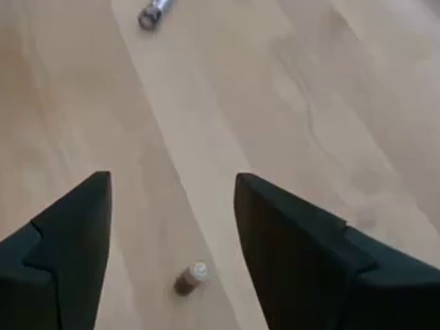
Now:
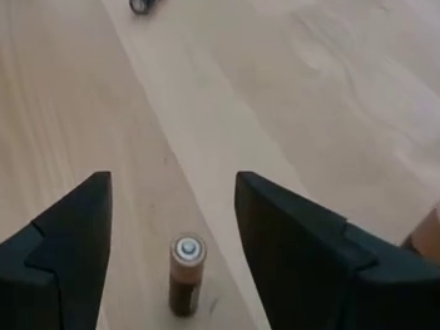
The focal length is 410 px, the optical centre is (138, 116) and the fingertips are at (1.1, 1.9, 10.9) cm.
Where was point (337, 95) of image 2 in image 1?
[300, 128]
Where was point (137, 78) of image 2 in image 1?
[147, 96]
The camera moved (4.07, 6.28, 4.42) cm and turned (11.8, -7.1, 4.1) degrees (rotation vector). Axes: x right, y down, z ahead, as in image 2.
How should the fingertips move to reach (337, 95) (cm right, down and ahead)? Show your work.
Match in image 1: (300, 128)
Lens distortion: small
Without the rotation = (300, 128) rotated by (-11.8, 7.1, -4.1) degrees = (371, 203)
Shift in y = 203 - 95 = 108 px
Pixels from centre = 203 - 116 = 87 px
Depth = (focal length * move down - pixels from centre * move ahead) / shift = (410 * 6.28 - 87 * 4.42) / 108 = (2574.8 - 384.54) / 108 = 2190.26 / 108 = 20.3 cm
Right of the camera = (x - centre x) * depth / focal length = (337 - 138) * 20.3 / 410 = 9.9 cm
Down from the camera = (y - centre y) * depth / focal length = (95 - 116) * 20.3 / 410 = -1.0 cm
Offset = (right, down, depth) - fingertips = (9.9, -1.0, 20.3) - (1.1, 1.9, 10.9) = (8.8, -2.9, 9.4) cm
Between the fingers? no
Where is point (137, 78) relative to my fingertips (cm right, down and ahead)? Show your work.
Match in image 1: (147, 96)
Lens distortion: small
Without the rotation = (147, 96) rotated by (-11.8, 7.1, -4.1) degrees = (200, 179)
Shift in y = 179 - 78 = 101 px
Pixels from centre = 179 - 116 = 63 px
Depth = (focal length * move down - pixels from centre * move ahead) / shift = (410 * 6.28 - 63 * 4.42) / 101 = (2574.8 - 278.46) / 101 = 2296.34 / 101 = 22.7 cm
Right of the camera = (x - centre x) * depth / focal length = (137 - 138) * 22.7 / 410 = -0.1 cm
Down from the camera = (y - centre y) * depth / focal length = (78 - 116) * 22.7 / 410 = -2.1 cm
Offset = (right, down, depth) - fingertips = (-0.1, -2.1, 22.7) - (1.1, 1.9, 10.9) = (-1.2, -4.0, 11.8) cm
Between the fingers? no
